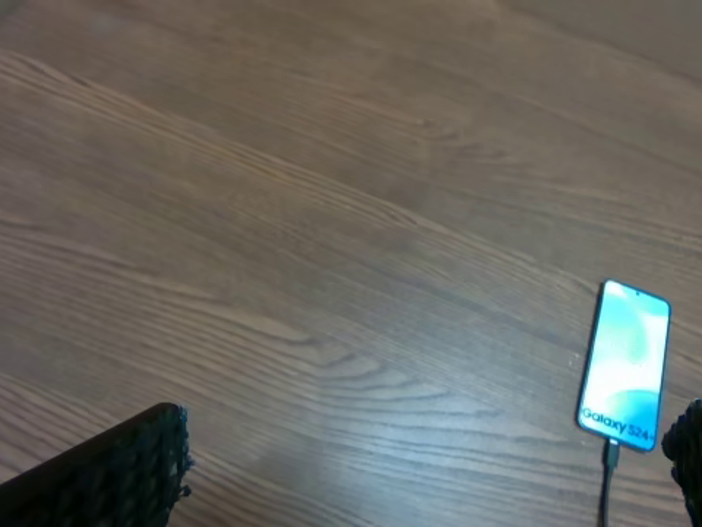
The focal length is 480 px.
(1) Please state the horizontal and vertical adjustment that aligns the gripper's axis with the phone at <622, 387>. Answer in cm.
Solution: right: 19.6, down: 23.1
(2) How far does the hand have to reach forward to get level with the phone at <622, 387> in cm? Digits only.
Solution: 28.3
